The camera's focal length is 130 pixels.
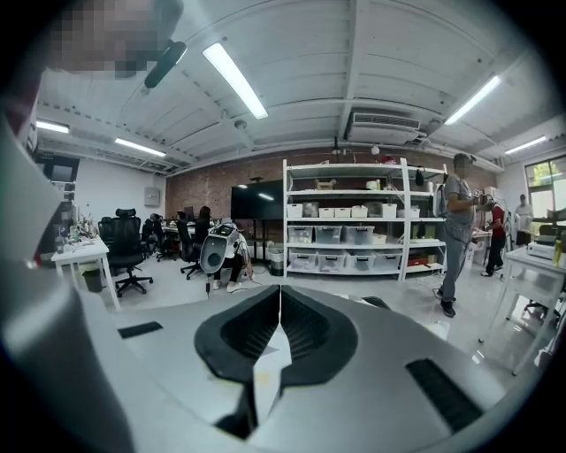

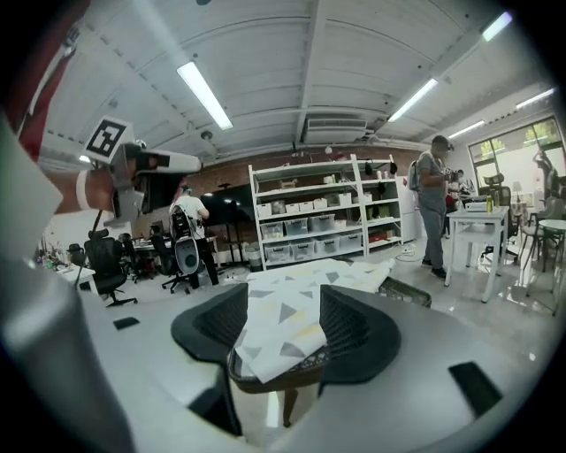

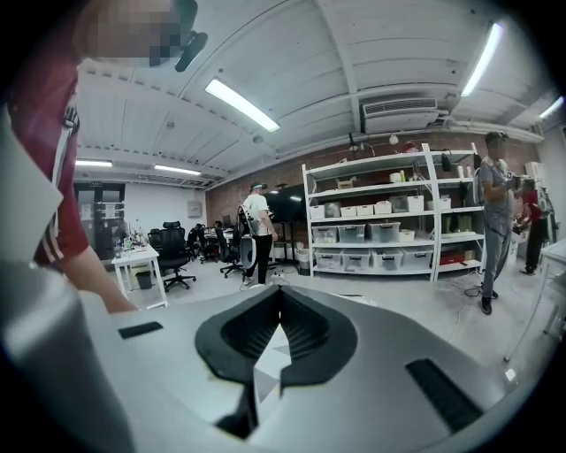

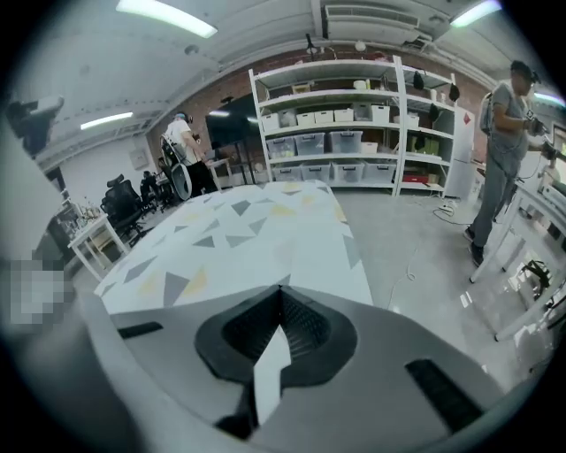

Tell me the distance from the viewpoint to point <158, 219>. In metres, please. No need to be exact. 2.5
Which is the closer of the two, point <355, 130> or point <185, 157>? point <185, 157>
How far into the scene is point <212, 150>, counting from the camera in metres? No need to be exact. 2.5
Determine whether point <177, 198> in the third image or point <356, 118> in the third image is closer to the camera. point <356, 118> in the third image
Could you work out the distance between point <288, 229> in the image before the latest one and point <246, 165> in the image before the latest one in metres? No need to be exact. 2.5
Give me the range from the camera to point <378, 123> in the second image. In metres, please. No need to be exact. 2.3
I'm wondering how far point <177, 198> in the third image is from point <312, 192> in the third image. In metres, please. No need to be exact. 5.0
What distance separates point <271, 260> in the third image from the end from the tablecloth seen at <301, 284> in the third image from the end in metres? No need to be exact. 1.9
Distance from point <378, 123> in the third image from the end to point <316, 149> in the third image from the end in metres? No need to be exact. 1.6
